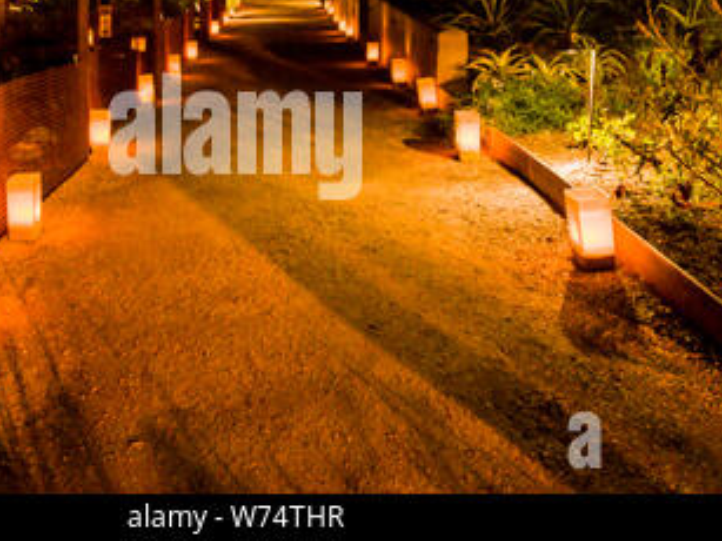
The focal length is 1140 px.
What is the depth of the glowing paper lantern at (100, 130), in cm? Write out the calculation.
Edge pixels: (99, 108), (99, 146)
True span ≈ 40.1 cm
Span in pixels = 146 - 108 = 38 px
Depth = focal length × true span / span in pixels = 1140 × 40.1 / 38 = 1203.0 cm
